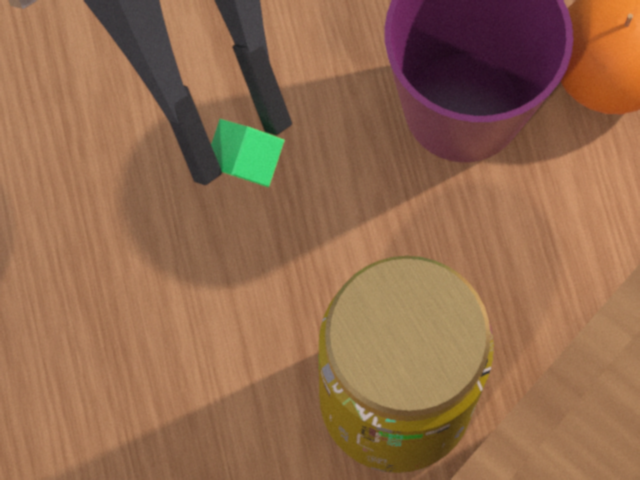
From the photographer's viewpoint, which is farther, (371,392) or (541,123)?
(541,123)

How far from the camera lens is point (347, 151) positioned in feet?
2.87

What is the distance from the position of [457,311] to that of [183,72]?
24.2 cm

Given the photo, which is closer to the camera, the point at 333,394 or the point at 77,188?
the point at 333,394

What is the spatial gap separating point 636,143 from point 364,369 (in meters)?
0.24

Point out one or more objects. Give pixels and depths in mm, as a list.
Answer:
- block (246, 152): 650 mm

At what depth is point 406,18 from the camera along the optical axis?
82.2 cm

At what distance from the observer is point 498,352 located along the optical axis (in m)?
0.84

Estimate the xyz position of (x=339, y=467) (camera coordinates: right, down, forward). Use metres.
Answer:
(0.009, 0.109, 0.826)

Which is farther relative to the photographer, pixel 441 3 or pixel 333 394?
pixel 441 3

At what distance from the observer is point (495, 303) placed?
0.85m

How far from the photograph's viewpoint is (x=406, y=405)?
70.4cm

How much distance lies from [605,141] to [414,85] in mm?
101

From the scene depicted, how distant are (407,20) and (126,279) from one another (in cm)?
18.7

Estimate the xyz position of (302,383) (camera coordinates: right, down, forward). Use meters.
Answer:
(-0.008, 0.070, 0.838)

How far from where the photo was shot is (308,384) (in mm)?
838

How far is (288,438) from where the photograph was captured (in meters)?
0.83

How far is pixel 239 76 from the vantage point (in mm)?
886
